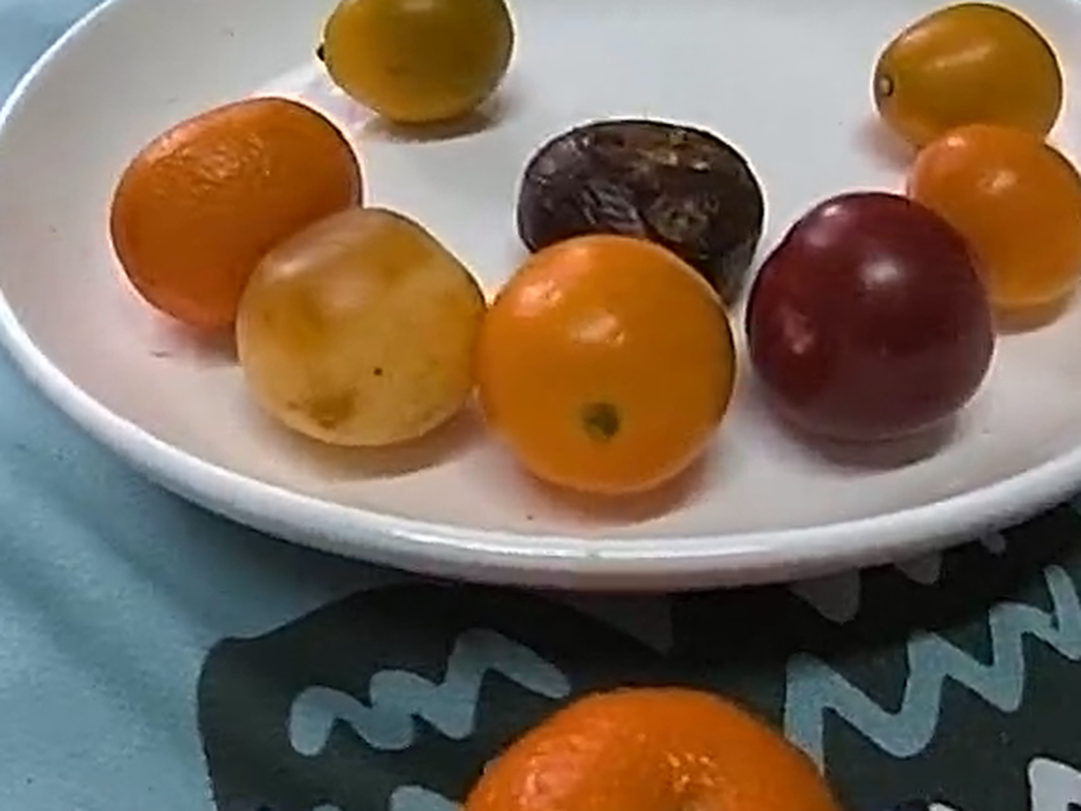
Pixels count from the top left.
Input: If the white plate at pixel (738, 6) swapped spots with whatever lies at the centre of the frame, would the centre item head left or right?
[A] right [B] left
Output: A
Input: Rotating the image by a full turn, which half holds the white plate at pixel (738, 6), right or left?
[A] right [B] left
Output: A
